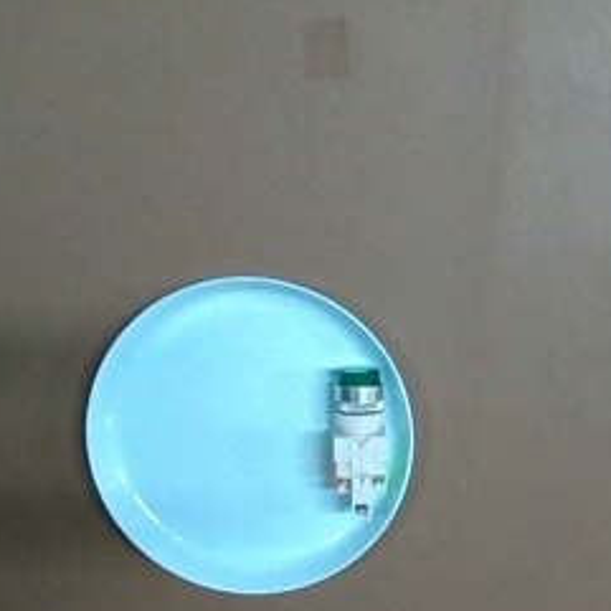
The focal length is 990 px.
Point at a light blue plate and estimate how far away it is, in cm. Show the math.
Location: (209, 399)
Edges: (87, 434), (411, 434)
Size in pixels = 411 - 87 = 324 px
Physical size ≈ 18.5 cm
Depth = focal length * physical size / size in pixels = 990 * 18.5 / 324 = 56.5 cm
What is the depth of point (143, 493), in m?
0.58
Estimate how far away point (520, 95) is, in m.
0.53
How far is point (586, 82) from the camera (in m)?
0.53
